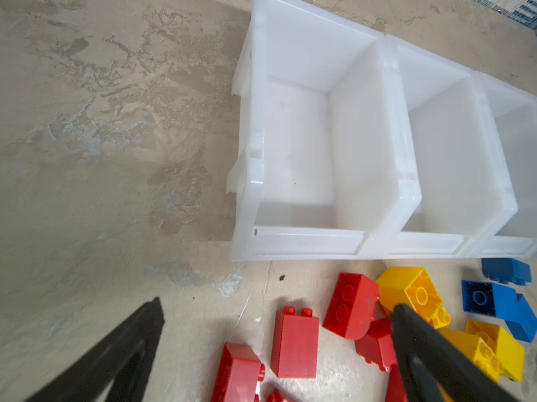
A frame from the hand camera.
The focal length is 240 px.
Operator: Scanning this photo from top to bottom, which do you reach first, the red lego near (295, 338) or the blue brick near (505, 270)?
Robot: the blue brick
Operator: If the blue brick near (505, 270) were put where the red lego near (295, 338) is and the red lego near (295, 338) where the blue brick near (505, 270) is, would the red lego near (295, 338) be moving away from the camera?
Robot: yes
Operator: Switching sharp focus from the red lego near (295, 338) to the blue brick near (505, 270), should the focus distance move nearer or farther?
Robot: farther
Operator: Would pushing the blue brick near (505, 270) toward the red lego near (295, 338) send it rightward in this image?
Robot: no
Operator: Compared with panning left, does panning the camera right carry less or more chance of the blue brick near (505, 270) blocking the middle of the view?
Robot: more
